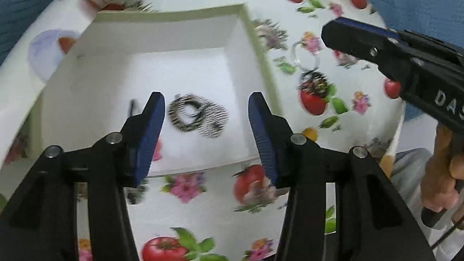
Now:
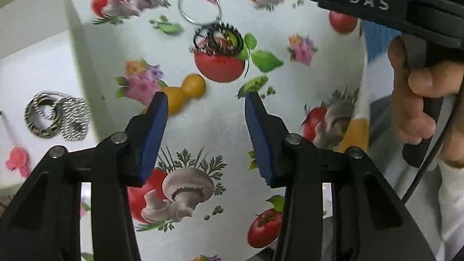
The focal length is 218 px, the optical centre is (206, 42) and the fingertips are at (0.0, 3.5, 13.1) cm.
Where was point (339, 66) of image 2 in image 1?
[383, 121]
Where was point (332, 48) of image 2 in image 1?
[381, 106]
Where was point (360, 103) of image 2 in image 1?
[393, 147]
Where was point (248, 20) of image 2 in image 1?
[333, 73]
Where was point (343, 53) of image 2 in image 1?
[387, 111]
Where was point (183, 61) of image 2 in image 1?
[292, 94]
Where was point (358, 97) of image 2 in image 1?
[392, 143]
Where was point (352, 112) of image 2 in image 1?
[384, 154]
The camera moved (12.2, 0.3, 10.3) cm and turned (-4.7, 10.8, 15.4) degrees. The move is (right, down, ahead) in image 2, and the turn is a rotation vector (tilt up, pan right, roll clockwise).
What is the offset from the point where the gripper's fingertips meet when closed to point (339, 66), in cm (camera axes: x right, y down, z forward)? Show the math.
Match in image 1: (383, 121)
Lens distortion: too large to triangulate
Depth by eye ≈ 28.9 cm
Right of the camera ≈ 20.7 cm
Down from the camera ≈ 3.8 cm
Offset = (right, down, depth) - fingertips = (20.7, 3.8, 28.9) - (0.0, 3.5, 13.1) = (20.7, 0.3, 15.8) cm
Between the fingers? no
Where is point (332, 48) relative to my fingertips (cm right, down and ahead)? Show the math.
Match in image 1: (381, 106)
Lens distortion: too large to triangulate
Depth by eye ≈ 30.7 cm
Right of the camera ≈ 20.3 cm
Down from the camera ≈ 1.0 cm
Offset = (right, down, depth) - fingertips = (20.3, 1.0, 30.7) - (0.0, 3.5, 13.1) = (20.3, -2.5, 17.6) cm
Between the fingers? no
